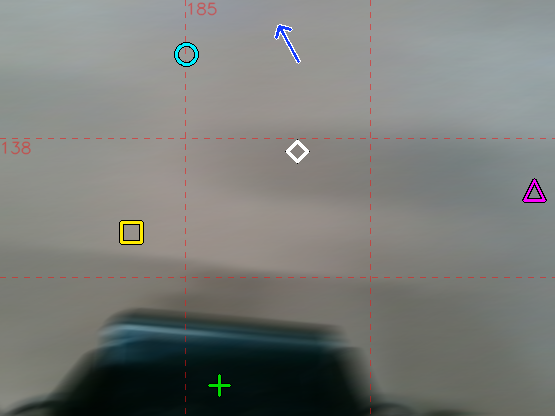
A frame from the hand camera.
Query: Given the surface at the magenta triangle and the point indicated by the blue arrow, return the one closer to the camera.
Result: the point indicated by the blue arrow
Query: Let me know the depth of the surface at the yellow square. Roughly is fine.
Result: 0.19 metres
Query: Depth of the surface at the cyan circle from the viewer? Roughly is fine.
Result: 0.17 metres
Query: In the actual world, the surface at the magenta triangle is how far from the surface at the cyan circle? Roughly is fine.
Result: 0.17 metres
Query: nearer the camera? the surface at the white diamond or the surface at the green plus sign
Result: the surface at the green plus sign
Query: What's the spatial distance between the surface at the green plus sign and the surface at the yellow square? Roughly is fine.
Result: 0.09 metres
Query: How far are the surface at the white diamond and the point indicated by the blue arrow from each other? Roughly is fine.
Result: 0.05 metres
